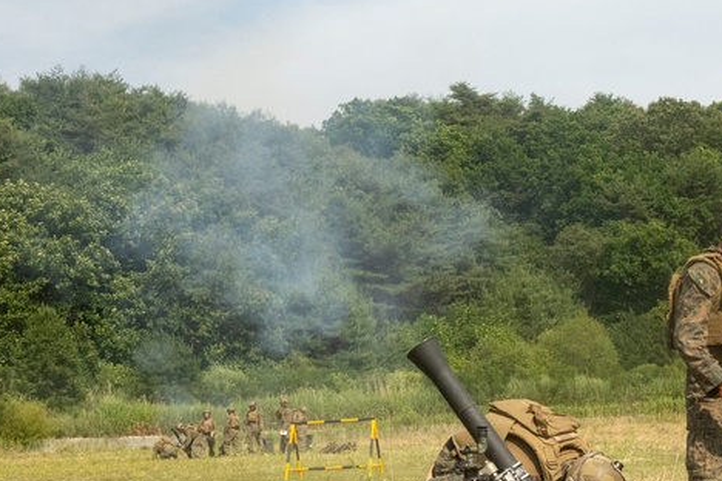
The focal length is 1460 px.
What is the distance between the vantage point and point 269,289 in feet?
145

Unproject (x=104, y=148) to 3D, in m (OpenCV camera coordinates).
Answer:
(-9.27, -3.32, 52.91)

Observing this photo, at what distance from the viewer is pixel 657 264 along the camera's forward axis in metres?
51.7

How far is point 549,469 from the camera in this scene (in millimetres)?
8176

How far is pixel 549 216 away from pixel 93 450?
99.1ft

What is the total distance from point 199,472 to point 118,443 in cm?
1087

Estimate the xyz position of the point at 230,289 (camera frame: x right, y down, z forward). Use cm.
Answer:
(-392, 146, 4418)

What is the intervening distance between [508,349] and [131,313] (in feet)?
40.6

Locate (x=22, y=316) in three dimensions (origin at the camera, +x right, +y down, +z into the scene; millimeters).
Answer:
(-11001, 2478, 47760)

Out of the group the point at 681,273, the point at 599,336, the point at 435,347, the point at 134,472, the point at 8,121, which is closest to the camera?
the point at 435,347

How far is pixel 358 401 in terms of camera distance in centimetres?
3527

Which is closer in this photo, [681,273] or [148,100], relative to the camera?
[681,273]

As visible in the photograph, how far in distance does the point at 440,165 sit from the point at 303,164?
15313 millimetres

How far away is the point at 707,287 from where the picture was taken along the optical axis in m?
9.36

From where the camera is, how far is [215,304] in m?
44.5

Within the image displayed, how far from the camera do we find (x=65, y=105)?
58.2 meters

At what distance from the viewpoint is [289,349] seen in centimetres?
4451

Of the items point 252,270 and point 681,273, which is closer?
point 681,273

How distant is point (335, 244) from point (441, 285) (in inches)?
159

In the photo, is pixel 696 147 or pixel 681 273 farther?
pixel 696 147

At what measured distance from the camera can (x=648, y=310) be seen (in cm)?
5215

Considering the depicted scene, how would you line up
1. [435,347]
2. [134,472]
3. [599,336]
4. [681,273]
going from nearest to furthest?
[435,347] → [681,273] → [134,472] → [599,336]

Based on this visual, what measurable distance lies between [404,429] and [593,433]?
22.2 ft
